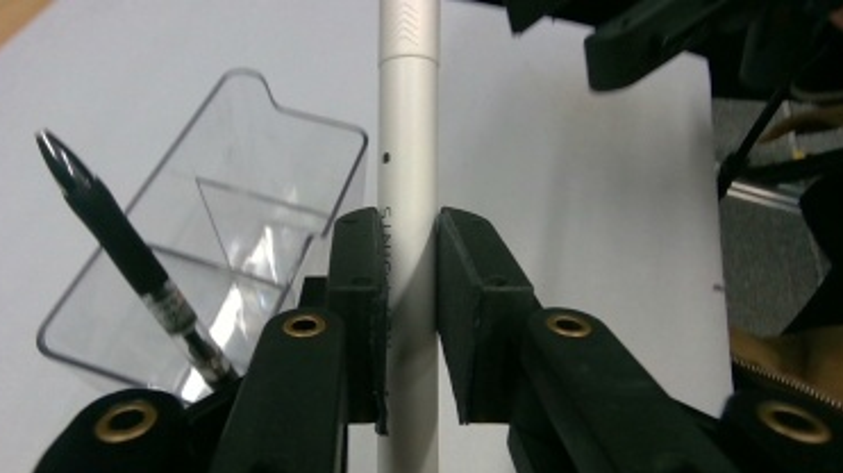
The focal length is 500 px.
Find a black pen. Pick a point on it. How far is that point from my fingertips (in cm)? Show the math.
Where the fingertips would meet: at (418, 282), depth ≈ 11.2 cm
Black pen: at (89, 198), depth ≈ 14.1 cm
Forward = object depth − fingertip depth = 14.1 − 11.2 = 2.9 cm
Right of the fingertips ≈ -9.2 cm
Down from the fingertips ≈ -2.3 cm
Straight-line distance = √(forward² + right² + down²) = √(2.9² + (-9.2)² + (-2.3)²) = 9.9 cm
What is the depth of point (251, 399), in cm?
6.1
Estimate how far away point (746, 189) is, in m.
1.105
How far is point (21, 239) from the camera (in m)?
0.275
